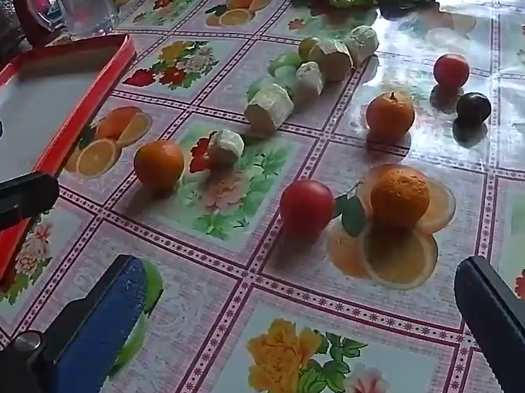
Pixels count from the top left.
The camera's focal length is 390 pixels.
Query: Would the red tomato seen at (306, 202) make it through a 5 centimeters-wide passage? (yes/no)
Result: yes
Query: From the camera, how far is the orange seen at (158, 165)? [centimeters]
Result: 25.3 centimeters
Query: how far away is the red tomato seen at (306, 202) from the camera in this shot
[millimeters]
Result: 218 millimeters
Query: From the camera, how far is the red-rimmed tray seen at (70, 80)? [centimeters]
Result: 40.0 centimeters
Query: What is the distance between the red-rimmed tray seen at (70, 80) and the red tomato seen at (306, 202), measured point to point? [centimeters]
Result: 34.9 centimeters
